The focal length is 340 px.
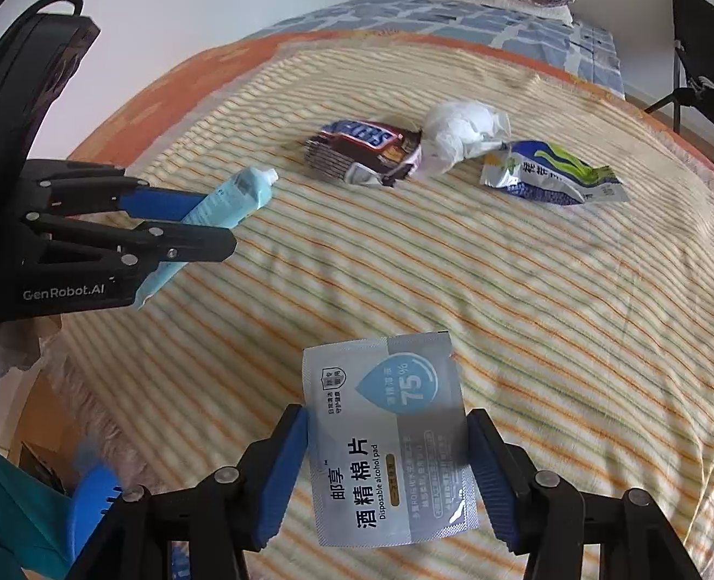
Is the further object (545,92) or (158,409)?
(545,92)

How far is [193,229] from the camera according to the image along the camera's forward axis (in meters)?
0.14

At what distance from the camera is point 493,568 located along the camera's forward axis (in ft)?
0.31

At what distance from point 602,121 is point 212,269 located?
374 millimetres

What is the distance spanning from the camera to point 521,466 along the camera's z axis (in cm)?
7.2

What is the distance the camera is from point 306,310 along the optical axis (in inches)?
6.50

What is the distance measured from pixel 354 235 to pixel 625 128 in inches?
12.50

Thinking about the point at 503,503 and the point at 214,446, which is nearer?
the point at 503,503

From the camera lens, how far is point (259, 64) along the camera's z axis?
1.412 ft

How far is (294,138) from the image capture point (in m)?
0.25

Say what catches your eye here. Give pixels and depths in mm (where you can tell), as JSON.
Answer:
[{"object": "blue basket", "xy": [92, 506]}, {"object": "grey alcohol pad sachet", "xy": [389, 446], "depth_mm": 105}]

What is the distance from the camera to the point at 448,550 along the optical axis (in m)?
0.10

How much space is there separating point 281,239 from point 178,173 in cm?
15.1

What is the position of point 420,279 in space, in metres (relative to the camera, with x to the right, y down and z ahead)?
(0.032, -0.005, 0.166)

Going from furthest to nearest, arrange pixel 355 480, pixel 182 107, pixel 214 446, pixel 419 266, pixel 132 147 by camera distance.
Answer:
1. pixel 182 107
2. pixel 132 147
3. pixel 419 266
4. pixel 214 446
5. pixel 355 480

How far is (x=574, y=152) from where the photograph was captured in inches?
8.42

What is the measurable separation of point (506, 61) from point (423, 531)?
442 millimetres

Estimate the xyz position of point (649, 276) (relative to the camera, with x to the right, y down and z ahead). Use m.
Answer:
(0.182, -0.015, 0.151)
